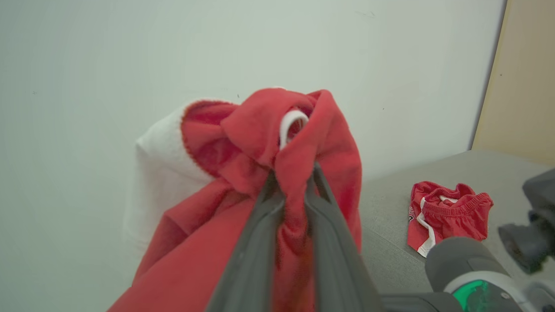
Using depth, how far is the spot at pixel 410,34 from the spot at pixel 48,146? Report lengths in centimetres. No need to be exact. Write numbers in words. one hundred seven centimetres
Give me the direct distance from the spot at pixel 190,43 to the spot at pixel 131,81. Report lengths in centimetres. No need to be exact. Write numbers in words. fourteen centimetres
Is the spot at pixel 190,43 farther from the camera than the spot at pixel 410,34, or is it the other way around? the spot at pixel 410,34
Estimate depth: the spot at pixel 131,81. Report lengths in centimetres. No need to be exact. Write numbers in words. fifty centimetres
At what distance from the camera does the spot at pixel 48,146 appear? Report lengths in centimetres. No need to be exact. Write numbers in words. forty-six centimetres
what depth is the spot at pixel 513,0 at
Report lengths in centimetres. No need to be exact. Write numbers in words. ninety-eight centimetres
